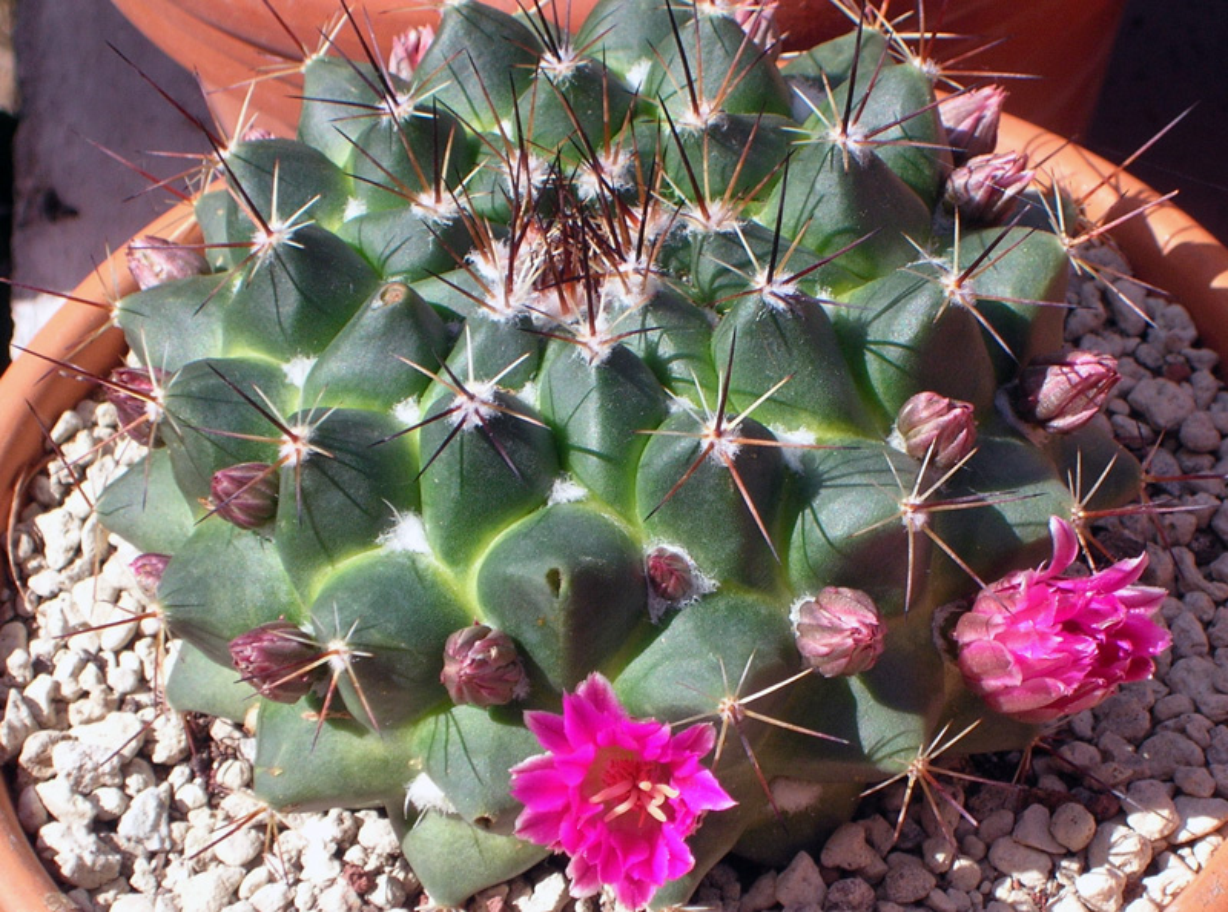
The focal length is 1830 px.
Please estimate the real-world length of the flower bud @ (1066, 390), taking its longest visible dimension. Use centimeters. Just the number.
1.1
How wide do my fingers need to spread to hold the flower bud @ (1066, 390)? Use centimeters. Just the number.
0.8
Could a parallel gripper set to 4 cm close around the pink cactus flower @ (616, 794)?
Yes
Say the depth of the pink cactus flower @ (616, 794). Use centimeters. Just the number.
16.7
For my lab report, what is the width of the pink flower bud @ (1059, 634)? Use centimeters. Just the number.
1.8
